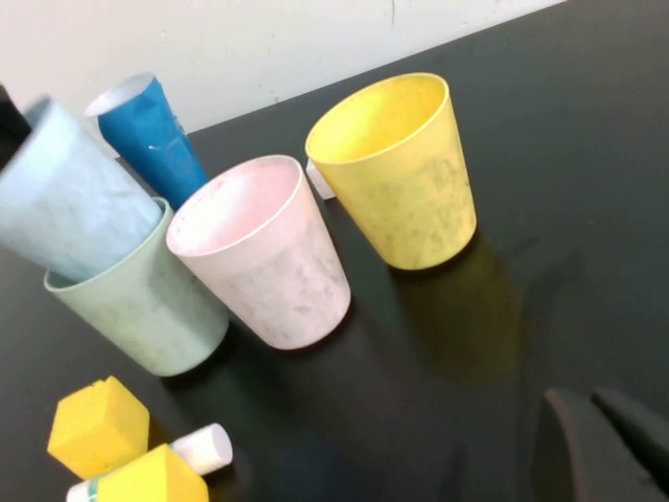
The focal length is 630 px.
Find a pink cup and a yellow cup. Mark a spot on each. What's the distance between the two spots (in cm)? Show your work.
Pink cup: pixel (267, 251), depth ≈ 27.9 cm
Yellow cup: pixel (402, 173), depth ≈ 28.5 cm
Offset in the image plane ≈ 7.0 cm
Depth offset = 28.5 − 27.9 = 0.6 cm
Total distance = √(offset in the image plane² + depth offset²) = √(7.0² + 0.6²) = 7.0 cm
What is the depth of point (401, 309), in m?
0.32
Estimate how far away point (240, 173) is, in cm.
33.9
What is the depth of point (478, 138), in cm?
40.3
